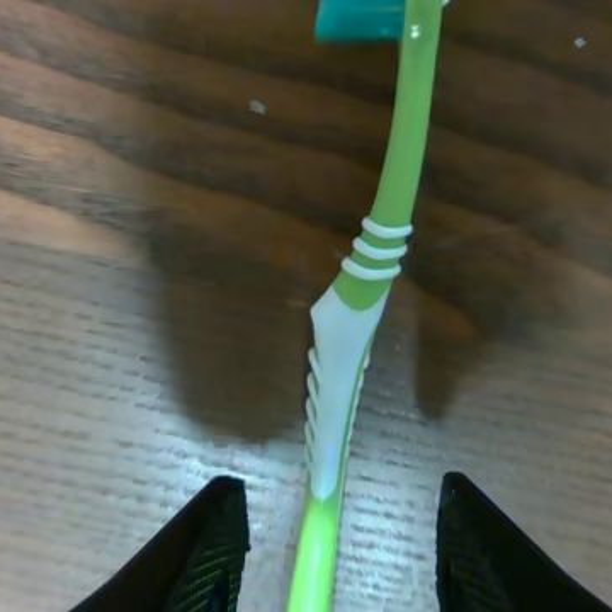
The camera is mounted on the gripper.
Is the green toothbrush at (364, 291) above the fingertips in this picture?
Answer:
yes
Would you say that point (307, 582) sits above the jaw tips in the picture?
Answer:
no
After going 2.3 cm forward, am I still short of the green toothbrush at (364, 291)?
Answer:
no
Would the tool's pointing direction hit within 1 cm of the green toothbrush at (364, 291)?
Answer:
no
